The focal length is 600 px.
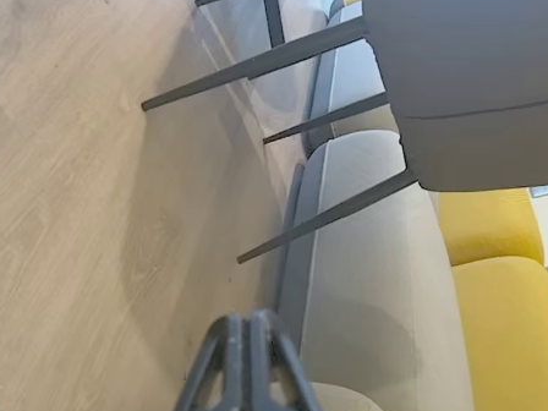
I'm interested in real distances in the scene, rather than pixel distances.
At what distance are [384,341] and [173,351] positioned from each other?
41.4 centimetres

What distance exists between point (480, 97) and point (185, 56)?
2.106ft

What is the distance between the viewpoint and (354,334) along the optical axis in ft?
3.821

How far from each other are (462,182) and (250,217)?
508mm

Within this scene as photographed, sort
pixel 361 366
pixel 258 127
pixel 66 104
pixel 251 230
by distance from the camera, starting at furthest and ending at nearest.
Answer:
pixel 258 127 > pixel 251 230 > pixel 361 366 > pixel 66 104

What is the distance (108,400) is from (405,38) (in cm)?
72.0

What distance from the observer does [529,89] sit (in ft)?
3.117

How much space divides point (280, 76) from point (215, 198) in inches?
33.05

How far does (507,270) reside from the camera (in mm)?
2059

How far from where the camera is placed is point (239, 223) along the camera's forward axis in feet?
4.449

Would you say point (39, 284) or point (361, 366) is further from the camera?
point (361, 366)

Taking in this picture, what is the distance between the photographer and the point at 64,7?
951 mm

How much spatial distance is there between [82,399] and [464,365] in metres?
1.036

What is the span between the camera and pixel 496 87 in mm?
966

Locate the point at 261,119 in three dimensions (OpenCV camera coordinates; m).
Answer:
(-0.036, -0.240, 1.685)

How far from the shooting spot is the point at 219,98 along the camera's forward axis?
4.739ft

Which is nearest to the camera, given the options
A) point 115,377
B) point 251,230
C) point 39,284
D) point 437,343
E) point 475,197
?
point 39,284

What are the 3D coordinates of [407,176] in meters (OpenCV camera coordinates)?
(0.273, -0.058, 1.230)

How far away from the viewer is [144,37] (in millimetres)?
1174

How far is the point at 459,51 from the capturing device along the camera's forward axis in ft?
3.154

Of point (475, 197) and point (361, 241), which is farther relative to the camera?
point (475, 197)

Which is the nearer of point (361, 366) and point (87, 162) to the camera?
point (87, 162)

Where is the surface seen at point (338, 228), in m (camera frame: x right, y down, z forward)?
(0.157, 0.055, 1.469)
